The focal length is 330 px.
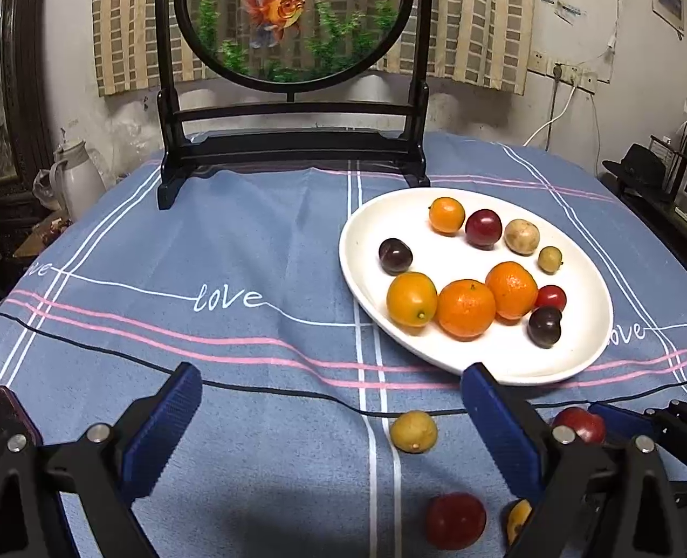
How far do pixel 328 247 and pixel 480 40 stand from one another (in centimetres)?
84.4

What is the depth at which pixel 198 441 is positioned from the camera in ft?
0.544

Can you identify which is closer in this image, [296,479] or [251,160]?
[296,479]

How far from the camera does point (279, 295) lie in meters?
0.262

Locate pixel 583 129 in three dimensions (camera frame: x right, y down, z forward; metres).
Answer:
(0.940, -0.567, 0.936)

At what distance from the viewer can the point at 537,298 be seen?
0.783 ft

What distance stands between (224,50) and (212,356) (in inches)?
14.39

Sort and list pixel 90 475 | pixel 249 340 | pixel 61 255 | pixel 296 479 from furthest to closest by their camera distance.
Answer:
pixel 61 255
pixel 249 340
pixel 296 479
pixel 90 475

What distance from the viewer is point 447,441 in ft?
0.580

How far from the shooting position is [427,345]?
0.728 feet

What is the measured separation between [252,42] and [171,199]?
0.227m

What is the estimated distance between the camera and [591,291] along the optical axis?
0.247m

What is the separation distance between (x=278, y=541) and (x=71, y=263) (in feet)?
1.055

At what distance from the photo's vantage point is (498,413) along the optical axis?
0.271 ft

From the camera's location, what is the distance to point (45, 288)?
0.229m

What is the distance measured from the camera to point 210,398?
190 millimetres

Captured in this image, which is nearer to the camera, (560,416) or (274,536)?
(274,536)

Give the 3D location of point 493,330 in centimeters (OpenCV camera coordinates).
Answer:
(11.6, 4.0, 23.6)

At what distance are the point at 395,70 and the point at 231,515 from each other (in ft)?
3.359

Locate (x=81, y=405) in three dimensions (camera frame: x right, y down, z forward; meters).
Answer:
(-0.181, 0.090, 0.165)

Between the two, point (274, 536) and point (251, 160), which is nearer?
point (274, 536)

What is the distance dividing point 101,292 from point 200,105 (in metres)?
0.968

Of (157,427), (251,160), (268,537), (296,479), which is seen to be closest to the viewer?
(157,427)
